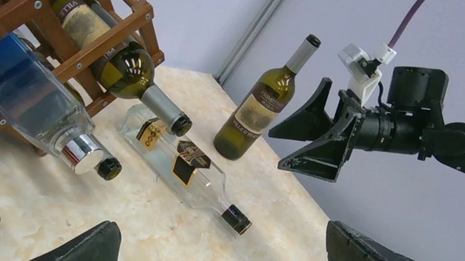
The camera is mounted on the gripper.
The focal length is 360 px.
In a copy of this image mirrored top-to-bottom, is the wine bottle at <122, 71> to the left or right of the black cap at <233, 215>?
left
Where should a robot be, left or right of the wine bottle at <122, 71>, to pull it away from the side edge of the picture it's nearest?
right
